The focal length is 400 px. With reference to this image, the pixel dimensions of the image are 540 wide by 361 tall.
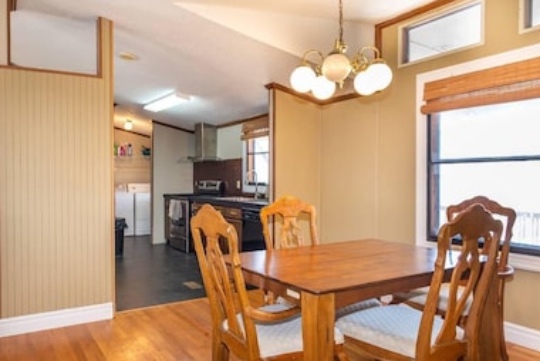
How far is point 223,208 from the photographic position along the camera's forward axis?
5.55m

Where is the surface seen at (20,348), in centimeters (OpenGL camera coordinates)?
(-173, -117, -260)

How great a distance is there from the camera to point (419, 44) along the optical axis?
3703 millimetres

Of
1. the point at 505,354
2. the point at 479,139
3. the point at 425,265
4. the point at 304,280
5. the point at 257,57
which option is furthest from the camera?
the point at 257,57

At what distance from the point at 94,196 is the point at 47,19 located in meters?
1.72

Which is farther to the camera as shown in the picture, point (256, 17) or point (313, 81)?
point (256, 17)

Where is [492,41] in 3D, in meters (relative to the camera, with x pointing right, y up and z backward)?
(1.59, 1.00, -3.13)

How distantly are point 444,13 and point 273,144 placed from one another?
1992 millimetres

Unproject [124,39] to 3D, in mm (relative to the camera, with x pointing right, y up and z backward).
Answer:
(-1464, 1408, -3902)

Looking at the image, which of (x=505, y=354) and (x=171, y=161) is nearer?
(x=505, y=354)

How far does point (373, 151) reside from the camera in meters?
4.09

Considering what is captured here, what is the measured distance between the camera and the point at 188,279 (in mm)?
4637

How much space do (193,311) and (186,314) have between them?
9 centimetres

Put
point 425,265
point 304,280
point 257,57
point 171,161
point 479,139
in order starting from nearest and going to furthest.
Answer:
1. point 304,280
2. point 425,265
3. point 479,139
4. point 257,57
5. point 171,161

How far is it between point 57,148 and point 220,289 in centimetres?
205

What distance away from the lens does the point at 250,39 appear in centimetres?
363

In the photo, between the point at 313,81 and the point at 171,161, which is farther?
the point at 171,161

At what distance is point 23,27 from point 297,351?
12.8 feet

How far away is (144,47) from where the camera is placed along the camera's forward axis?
4098 millimetres

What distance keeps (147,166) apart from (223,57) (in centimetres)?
479

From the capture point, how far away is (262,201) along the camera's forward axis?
217 inches

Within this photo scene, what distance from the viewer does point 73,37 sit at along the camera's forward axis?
3.95 meters

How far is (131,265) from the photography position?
17.5 ft
